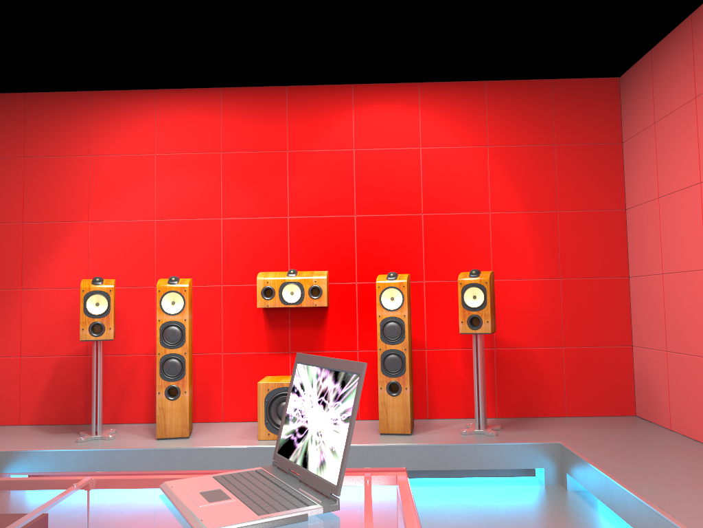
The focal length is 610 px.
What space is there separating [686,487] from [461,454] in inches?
49.1

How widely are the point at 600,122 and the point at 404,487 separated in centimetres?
396

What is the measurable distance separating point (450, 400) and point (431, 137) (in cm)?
194

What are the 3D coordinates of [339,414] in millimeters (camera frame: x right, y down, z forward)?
(-25, 312, 1259)

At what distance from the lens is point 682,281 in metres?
3.72

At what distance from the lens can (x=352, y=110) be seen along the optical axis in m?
4.58

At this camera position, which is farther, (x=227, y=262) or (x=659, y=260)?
(x=227, y=262)

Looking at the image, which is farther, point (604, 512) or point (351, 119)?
point (351, 119)

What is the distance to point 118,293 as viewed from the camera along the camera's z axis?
453 cm

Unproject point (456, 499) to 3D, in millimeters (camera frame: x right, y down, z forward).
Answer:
(587, 1309, 3389)

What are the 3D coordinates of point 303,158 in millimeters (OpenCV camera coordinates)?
(-358, -790, 4566)

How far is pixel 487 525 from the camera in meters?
2.98

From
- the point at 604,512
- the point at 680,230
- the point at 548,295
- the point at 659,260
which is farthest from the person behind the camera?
the point at 548,295

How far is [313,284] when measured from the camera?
4274 millimetres

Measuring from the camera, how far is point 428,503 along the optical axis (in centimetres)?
333

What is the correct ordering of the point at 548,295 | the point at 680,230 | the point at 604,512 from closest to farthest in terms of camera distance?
the point at 604,512, the point at 680,230, the point at 548,295

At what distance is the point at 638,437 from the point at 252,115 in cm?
343

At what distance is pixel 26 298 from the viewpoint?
4539 mm

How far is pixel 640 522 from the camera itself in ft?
8.45

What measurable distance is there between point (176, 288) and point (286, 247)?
0.91 m

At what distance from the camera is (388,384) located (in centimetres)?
392

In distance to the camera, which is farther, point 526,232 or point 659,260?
point 526,232

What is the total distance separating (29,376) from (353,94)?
126 inches
